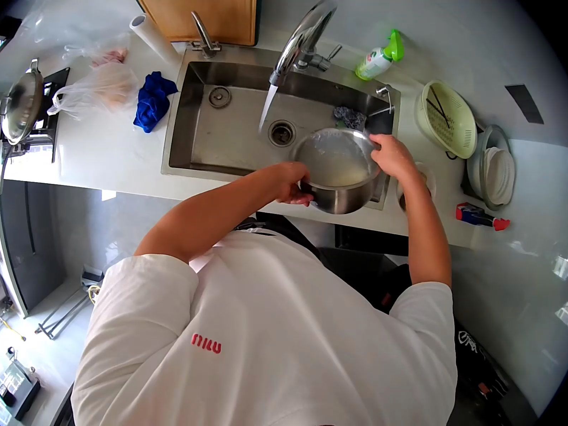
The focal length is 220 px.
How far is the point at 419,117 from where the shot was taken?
23.74 inches

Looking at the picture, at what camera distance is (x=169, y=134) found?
569mm

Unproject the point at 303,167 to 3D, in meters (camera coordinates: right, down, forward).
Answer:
(0.043, -0.097, 0.461)

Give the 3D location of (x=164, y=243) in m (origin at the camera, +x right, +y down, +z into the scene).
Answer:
(-0.163, 0.041, 0.265)

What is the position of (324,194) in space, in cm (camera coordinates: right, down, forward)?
(10.1, -4.5, 53.1)

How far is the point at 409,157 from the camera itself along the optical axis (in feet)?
1.27

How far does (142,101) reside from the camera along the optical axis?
0.51m

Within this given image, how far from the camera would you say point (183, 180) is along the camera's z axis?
25.02 inches

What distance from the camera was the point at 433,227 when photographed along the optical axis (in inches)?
13.11

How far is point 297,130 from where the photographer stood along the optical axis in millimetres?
832

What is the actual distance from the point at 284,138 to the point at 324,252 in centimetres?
93.1

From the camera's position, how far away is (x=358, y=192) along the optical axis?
513mm

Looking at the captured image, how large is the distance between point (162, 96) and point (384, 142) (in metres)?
0.63

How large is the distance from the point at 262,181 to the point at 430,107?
73.9cm

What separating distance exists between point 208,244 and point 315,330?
0.23m

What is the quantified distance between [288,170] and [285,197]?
0.198ft

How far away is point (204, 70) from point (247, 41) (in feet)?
0.85

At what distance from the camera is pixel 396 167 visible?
0.40 meters
